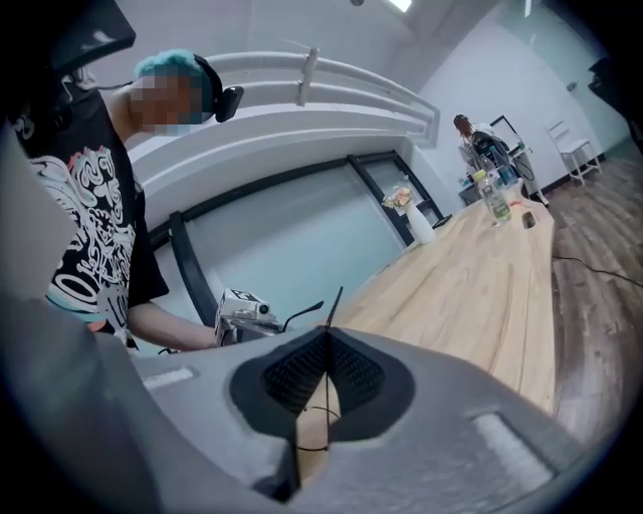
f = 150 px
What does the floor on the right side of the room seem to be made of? It seems to be made of wood or wood-look planks.
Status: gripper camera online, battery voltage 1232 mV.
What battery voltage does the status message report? The reported battery voltage is 1232 mV.
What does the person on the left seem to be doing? Handling a device at the table
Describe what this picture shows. A wide-angle view past a grey and black gripper shows a person with blue-green hair and a black patterned T-shirt beside a long light wooden table with a bottle and a vase of flowers on it, and another person near a white chair in the background.
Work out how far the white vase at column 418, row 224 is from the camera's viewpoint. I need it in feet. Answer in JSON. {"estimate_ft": 2.4}
